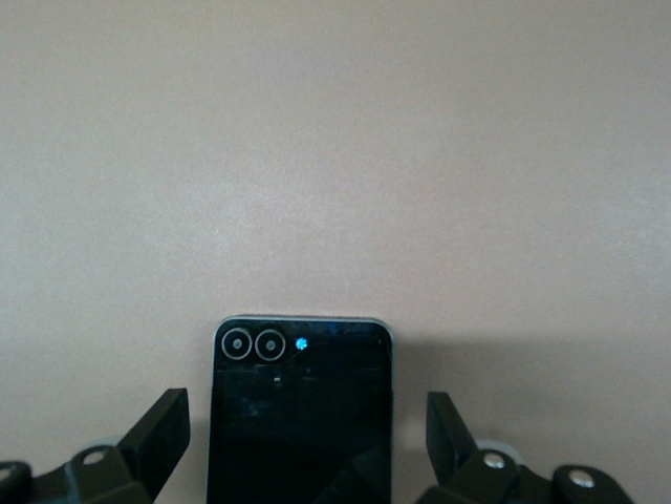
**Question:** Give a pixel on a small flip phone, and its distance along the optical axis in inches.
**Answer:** x=302, y=420, 6.2 inches

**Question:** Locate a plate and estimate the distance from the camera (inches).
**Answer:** can't see any plate

